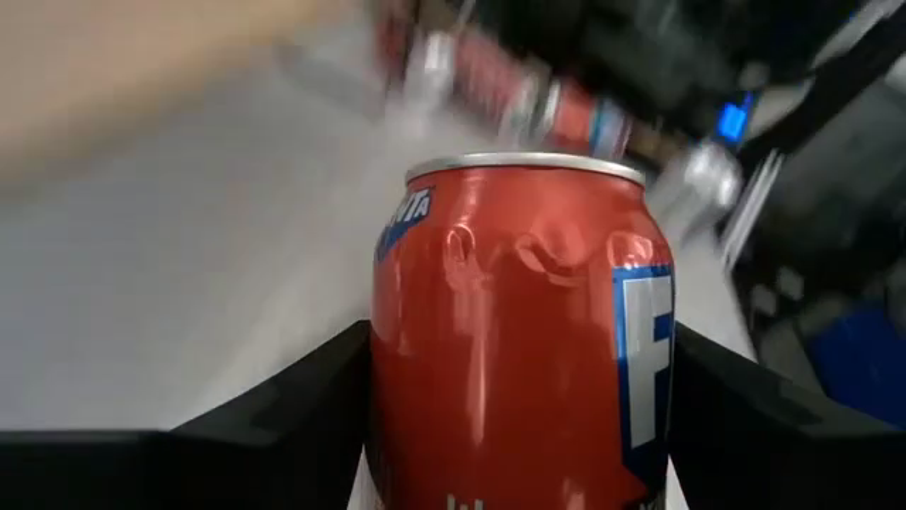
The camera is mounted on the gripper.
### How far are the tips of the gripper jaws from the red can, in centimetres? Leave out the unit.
3.7

